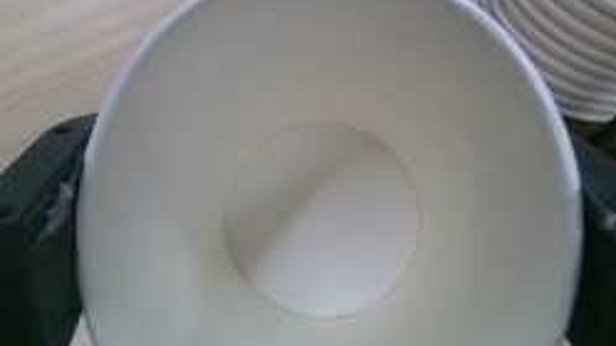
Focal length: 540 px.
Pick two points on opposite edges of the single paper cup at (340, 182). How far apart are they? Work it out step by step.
True span: about 7.1 cm
Edges: (82, 182), (577, 182)
Apparent span = 577 - 82 = 495 px
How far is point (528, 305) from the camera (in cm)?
7.8
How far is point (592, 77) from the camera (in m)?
0.165
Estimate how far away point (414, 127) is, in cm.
9.9
